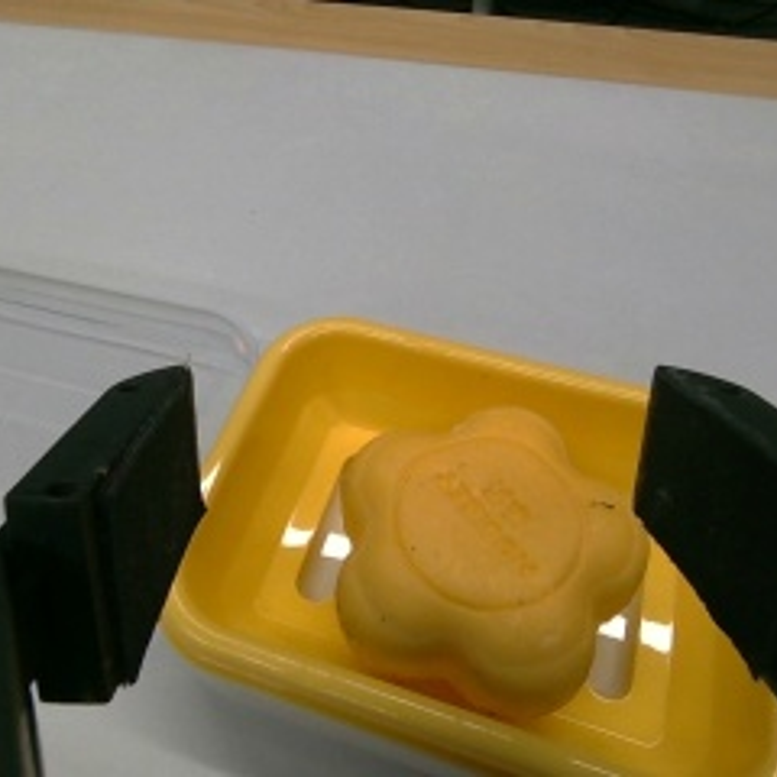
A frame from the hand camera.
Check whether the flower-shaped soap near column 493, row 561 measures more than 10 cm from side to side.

Nope.

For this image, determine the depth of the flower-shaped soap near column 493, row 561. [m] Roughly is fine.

0.13

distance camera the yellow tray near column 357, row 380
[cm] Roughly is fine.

19

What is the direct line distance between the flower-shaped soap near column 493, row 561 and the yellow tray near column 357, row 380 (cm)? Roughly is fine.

7

